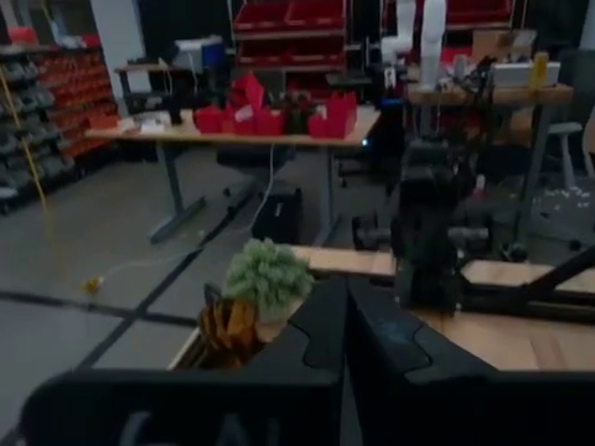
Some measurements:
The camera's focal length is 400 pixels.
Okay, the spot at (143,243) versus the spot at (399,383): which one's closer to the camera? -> Closer: the spot at (399,383)
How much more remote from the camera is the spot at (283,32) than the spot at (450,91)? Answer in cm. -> 251 cm, approximately.
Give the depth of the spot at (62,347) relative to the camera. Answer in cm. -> That's 208 cm.
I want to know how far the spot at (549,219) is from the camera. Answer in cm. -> 266 cm or so.
